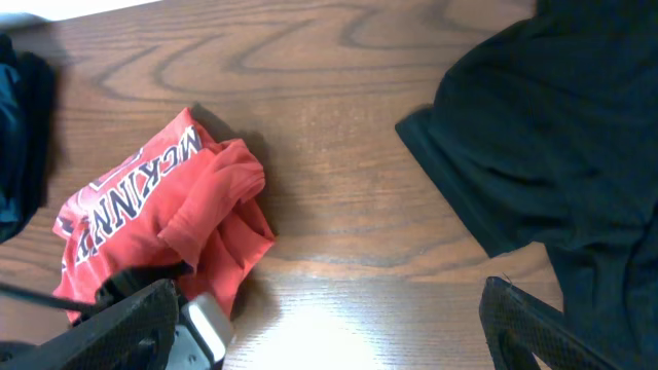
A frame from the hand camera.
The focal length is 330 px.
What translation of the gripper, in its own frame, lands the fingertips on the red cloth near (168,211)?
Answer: 14.5 centimeters to the left, then 7.8 centimeters down, then 19.3 centimeters forward
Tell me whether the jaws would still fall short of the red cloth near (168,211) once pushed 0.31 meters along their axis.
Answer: Nope
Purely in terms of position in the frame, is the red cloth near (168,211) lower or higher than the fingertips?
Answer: Higher
